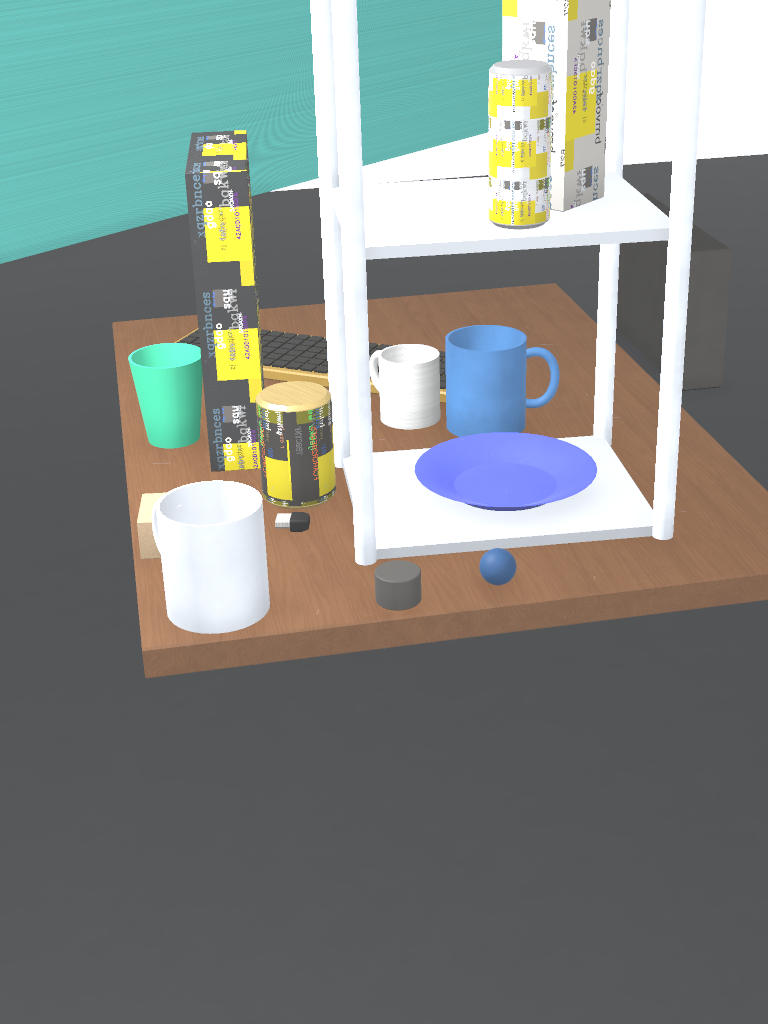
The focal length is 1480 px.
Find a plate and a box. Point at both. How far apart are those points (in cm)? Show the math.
Plate: at (505, 470), depth ~ 150.0 cm
Box: at (226, 294), depth ~ 147.1 cm
Gap across the image ~ 32.9 cm
Depth gap = 150.0 - 147.1 = 2.9 cm
Total distance = sqrt(gap across the image**2 + depth gap**2) = sqrt(32.9**2 + 2.9**2) = 33.0 cm
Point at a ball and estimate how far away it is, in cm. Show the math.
Pixel: (497, 566)
Edges: (484, 579), (510, 553)
Apparent span = sqrt((510 - 484)**2 + (579 - 553)**2) = 37 px
Real span ~ 3.2 cm
Distance = focal length * real span / apparent span = 1480 * 3.2 / 37 = 128.0 cm
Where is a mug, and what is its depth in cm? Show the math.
Pixel: (212, 556)
Edges: (205, 481), (216, 633)
Apparent span = sqrt((216 - 205)**2 + (633 - 481)**2) = 152 px
Real span ~ 13.5 cm
Distance = focal length * real span / apparent span = 1480 * 13.5 / 152 = 131.4 cm
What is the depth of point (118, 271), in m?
4.960
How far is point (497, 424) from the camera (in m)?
1.599
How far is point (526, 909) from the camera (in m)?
2.084
